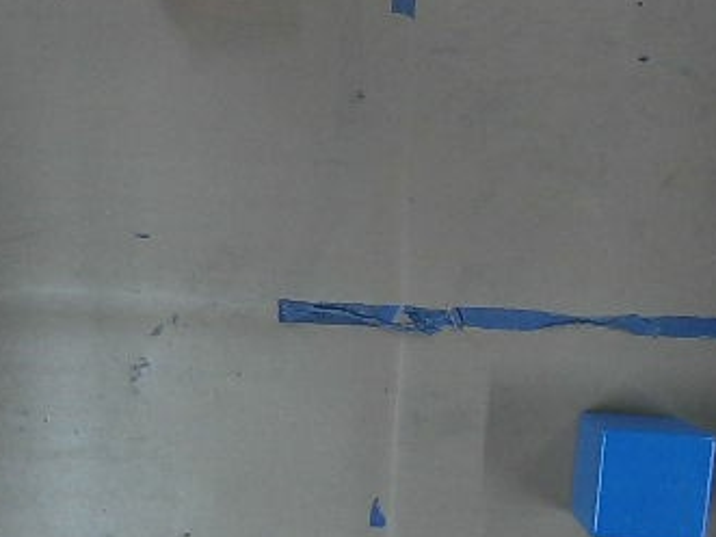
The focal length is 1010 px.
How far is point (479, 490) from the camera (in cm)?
48.2
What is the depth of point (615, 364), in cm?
47.3
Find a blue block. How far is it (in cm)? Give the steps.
Location: (641, 475)
Opposite edges: (574, 473), (709, 485)
Size in pixels = √((709 - 574)² + (485 - 473)²) = 136 px
Real size ≈ 6.1 cm
Depth = focal length × real size / size in pixels = 1010 × 6.1 / 136 = 45.3 cm
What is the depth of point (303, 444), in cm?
47.9
